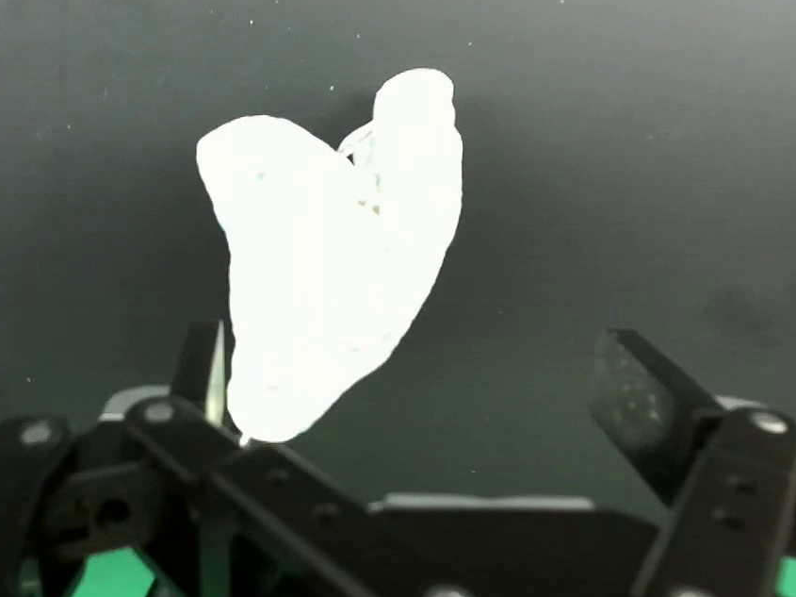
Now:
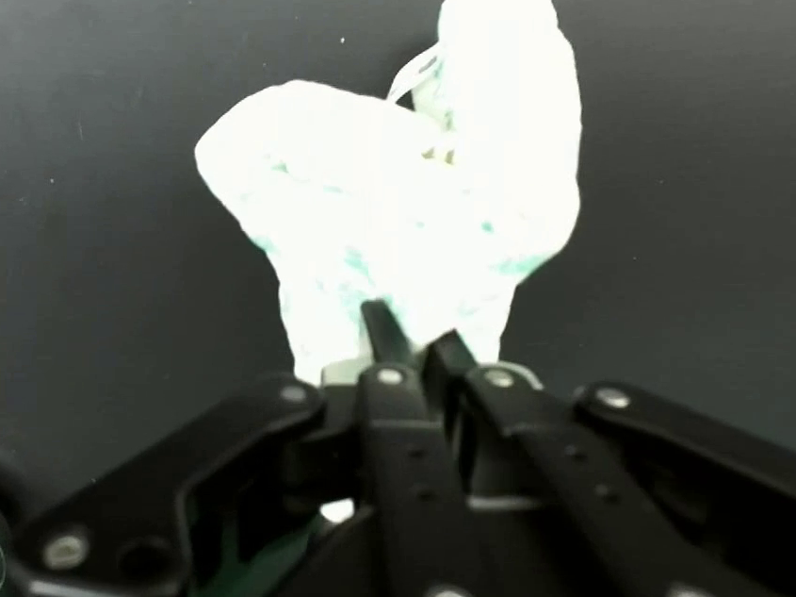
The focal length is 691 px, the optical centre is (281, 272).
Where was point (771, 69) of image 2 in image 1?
[628, 198]
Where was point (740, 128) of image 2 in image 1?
[597, 234]
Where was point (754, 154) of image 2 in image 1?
[602, 255]
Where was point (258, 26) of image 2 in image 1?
[270, 56]
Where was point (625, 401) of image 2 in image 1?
on the gripper
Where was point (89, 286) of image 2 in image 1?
[73, 218]
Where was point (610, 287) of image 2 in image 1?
[477, 326]
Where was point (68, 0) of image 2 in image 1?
out of view
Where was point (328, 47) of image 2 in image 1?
[318, 88]
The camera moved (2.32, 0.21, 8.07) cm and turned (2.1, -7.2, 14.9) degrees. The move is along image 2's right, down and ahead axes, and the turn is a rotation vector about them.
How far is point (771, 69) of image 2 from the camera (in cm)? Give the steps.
In image 1: (628, 198)
Lens distortion: small
Without the rotation = (628, 198) rotated by (-2.1, 7.2, -14.9) degrees = (711, 115)
Shift in x = 711 - 771 = -60 px
Pixels from centre = 711 - 281 = 430 px
Depth = (focal length × move right - pixels from centre × move ahead) / shift = (691 × 2.32 - 430 × 8.07) / (-60) = (1603.12 - 3470.1) / (-60) = -1866.98 / (-60) = 31.1 cm
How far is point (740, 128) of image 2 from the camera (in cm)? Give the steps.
In image 1: (597, 234)
Lens distortion: small
Without the rotation = (597, 234) rotated by (-2.1, 7.2, -14.9) degrees = (688, 161)
Shift in x = 688 - 740 = -52 px
Pixels from centre = 688 - 281 = 407 px
Depth = (focal length × move right - pixels from centre × move ahead) / shift = (691 × 2.32 - 407 × 8.07) / (-52) = (1603.12 - 3284.49) / (-52) = -1681.37 / (-52) = 32.3 cm
